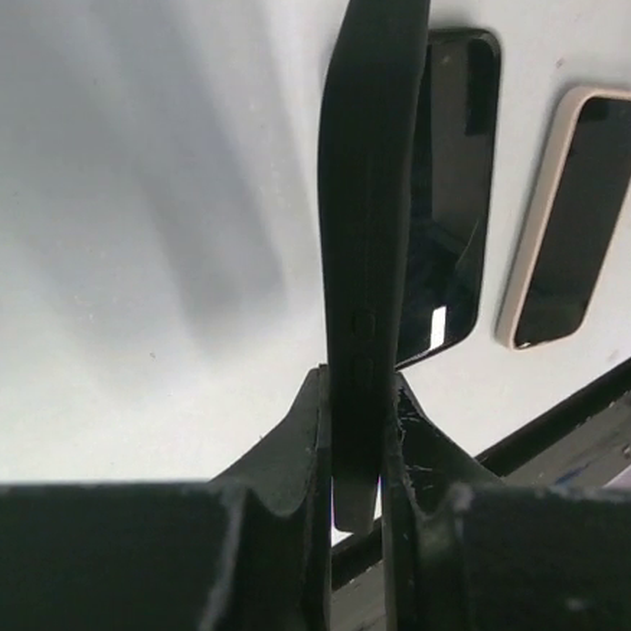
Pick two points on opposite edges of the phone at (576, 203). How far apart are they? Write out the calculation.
True size: about 14.6 cm
Opposite edges: (536, 343), (610, 89)
Size in the image = sqrt((610 - 536)^2 + (343 - 89)^2) = 265 px
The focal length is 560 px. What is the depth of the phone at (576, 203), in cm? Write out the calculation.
Distance = focal length * true size / size in the image = 560 * 14.6 / 265 = 30.9 cm
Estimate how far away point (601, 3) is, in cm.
26.5
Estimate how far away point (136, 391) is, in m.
0.210
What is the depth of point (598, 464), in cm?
52.0
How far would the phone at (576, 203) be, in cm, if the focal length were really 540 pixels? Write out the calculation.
Distance = focal length * true size / size in the image = 540 * 14.6 / 265 = 29.8 cm
